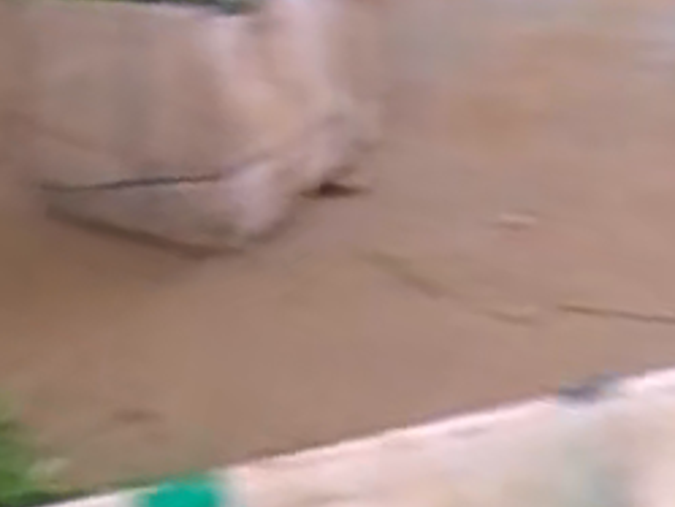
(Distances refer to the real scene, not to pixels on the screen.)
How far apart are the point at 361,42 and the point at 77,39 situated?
335 millimetres

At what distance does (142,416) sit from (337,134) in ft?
1.378

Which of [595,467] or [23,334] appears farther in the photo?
[23,334]

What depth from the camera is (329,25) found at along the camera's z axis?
1730 millimetres

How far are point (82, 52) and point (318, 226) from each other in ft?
0.998

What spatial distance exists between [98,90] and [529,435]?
2.852 ft

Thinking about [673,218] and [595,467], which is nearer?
[595,467]

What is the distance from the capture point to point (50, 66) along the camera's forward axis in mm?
1662

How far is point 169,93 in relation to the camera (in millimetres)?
1649

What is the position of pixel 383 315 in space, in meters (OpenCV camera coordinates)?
(0.044, 0.060, 1.550)

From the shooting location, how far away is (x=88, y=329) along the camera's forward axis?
168.5 centimetres

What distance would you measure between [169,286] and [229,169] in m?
0.139

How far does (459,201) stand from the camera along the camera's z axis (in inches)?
67.83

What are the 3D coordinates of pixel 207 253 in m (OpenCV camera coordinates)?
(-0.137, 0.000, 1.682)

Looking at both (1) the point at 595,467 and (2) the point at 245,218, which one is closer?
(1) the point at 595,467

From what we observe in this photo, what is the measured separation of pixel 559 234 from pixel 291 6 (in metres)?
0.370

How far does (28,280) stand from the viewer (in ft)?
5.655

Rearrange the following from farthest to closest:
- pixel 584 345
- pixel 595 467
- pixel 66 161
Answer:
pixel 66 161 > pixel 584 345 > pixel 595 467

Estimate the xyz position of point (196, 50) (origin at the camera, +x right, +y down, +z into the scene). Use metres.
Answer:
(-0.143, -0.207, 1.622)

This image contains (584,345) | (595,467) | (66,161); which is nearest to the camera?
(595,467)

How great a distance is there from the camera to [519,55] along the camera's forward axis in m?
2.100

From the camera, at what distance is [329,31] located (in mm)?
1731

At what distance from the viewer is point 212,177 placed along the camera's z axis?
1674 millimetres
